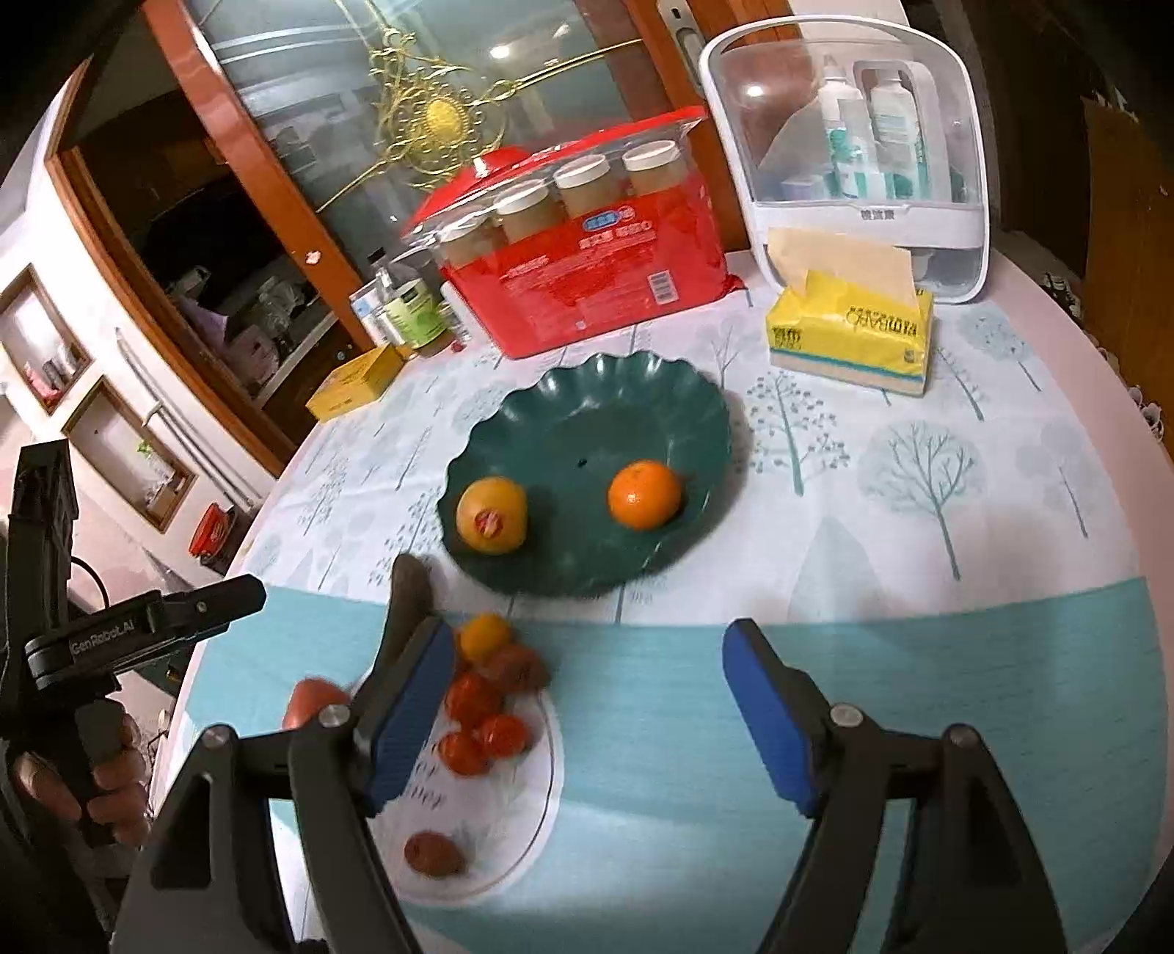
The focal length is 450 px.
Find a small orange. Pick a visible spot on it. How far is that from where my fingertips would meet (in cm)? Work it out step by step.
Where the fingertips would meet: at (592, 628), depth ≈ 12.9 cm
Small orange: at (646, 492), depth ≈ 27.3 cm
Forward = object depth − fingertip depth = 27.3 − 12.9 = 14.4 cm
Right of the fingertips ≈ 3.4 cm
Down from the fingertips ≈ -4.4 cm
Straight-line distance = √(forward² + right² + down²) = √(14.4² + 3.4² + (-4.4)²) = 15.4 cm
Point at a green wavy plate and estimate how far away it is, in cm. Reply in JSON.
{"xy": [560, 435], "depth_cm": 39.0}
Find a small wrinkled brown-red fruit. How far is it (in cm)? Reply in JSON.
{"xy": [430, 853], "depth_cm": 18.6}
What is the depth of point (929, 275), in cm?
30.4
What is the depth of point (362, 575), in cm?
39.4
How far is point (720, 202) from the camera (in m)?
0.454
